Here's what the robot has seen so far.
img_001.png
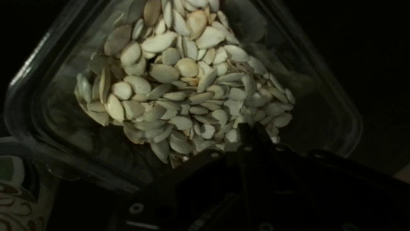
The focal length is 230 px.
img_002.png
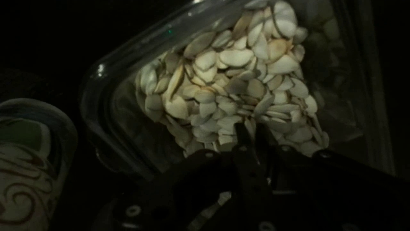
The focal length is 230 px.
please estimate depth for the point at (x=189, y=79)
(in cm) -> 13.8cm.
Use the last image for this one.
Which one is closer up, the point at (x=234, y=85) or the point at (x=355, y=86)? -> The point at (x=355, y=86).
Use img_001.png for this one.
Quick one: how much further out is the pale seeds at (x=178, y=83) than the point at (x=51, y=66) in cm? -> 4.9cm.
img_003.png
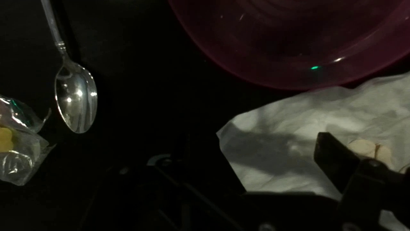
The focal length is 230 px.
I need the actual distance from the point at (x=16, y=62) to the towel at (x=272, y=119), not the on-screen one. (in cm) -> 21.6cm.
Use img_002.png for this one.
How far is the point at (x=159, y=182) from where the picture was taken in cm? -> 10.0cm.
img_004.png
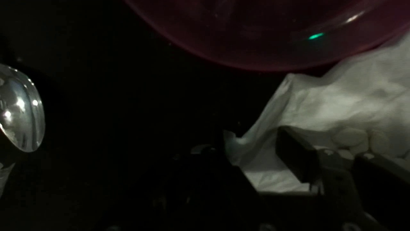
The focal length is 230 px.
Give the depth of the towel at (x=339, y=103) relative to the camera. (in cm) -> 14.0cm.
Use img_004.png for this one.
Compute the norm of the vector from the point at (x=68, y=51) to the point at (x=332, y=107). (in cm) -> 16.4cm.
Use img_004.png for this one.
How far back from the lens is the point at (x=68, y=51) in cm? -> 14.4cm.
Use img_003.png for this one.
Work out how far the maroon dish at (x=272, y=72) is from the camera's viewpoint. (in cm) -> 16.9cm.
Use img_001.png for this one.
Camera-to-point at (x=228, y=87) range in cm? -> 16.6cm.
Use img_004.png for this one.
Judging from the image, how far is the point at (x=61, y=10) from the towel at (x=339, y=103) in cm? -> 16.8cm.
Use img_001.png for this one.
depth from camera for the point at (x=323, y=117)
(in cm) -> 16.7cm.
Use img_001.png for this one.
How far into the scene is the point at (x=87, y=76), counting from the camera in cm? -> 13.7cm.
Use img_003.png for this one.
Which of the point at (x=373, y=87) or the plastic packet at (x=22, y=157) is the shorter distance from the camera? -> The point at (x=373, y=87).
